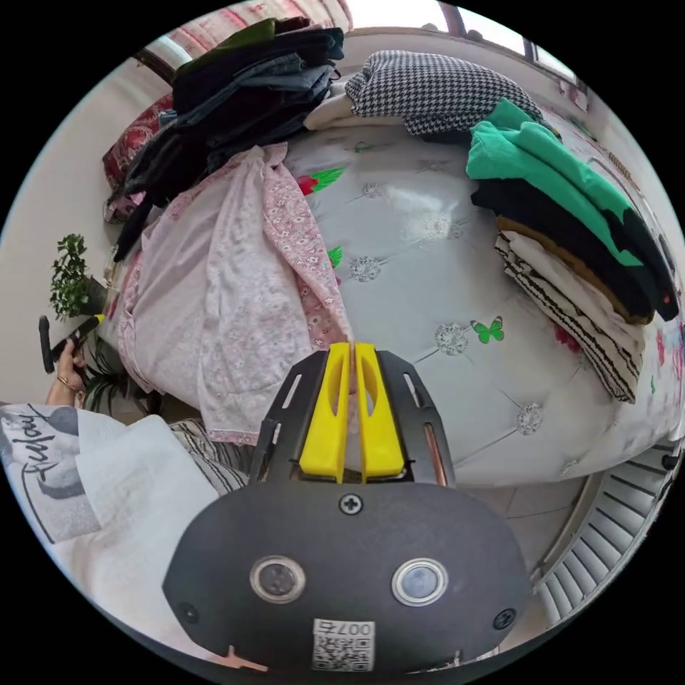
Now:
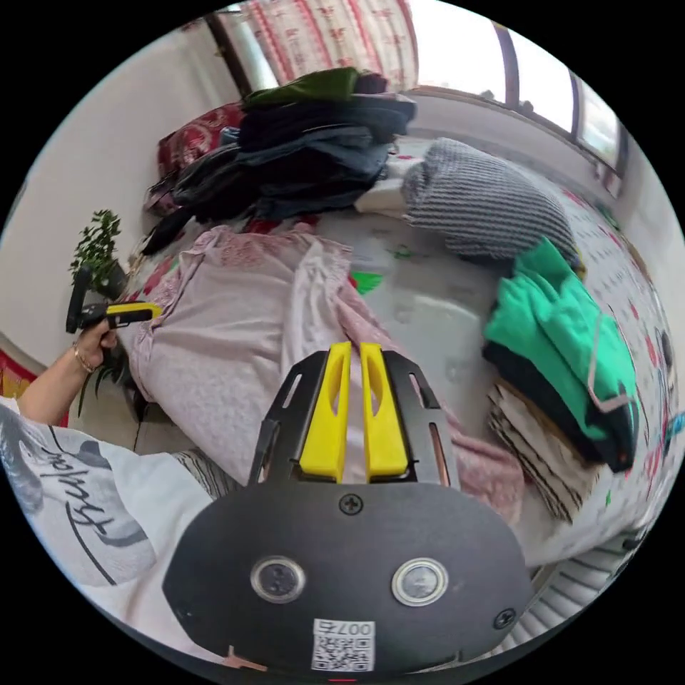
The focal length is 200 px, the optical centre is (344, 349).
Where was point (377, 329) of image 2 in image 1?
[346, 207]
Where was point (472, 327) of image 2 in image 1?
[456, 189]
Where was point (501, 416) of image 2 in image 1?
[518, 261]
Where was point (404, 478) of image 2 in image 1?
on the gripper
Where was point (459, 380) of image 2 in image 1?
[457, 236]
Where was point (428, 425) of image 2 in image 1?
on the gripper
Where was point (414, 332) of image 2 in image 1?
[389, 201]
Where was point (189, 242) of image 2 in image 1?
[153, 226]
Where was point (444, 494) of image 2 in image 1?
on the gripper
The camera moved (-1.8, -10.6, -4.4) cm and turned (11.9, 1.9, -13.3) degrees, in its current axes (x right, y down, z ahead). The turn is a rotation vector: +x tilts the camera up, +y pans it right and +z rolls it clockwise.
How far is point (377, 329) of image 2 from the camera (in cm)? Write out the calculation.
Match in image 1: (346, 207)
Lens distortion: too large to triangulate
Depth by eye ≈ 31.7 cm
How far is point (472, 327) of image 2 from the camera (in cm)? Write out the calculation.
Match in image 1: (456, 189)
Lens distortion: too large to triangulate
Depth by eye ≈ 29.6 cm
